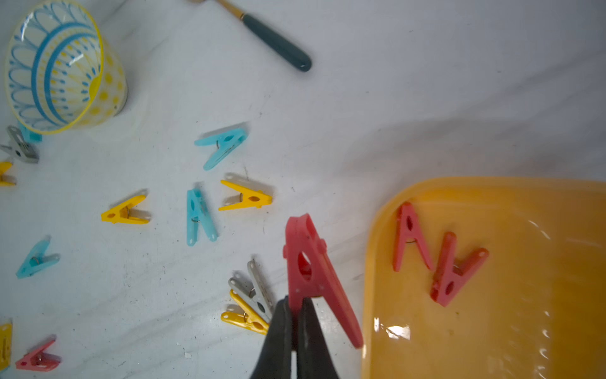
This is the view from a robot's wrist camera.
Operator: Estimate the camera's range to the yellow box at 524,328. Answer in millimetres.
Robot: It's about 172 mm away.
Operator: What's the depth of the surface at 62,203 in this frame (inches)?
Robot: Maybe 10.3 in.
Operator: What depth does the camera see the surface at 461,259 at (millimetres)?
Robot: It's roughly 181 mm from the lens.
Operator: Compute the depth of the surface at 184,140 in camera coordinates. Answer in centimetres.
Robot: 23.2 cm.
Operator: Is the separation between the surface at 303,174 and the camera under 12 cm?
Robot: No.
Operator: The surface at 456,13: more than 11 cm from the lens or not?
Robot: Yes.
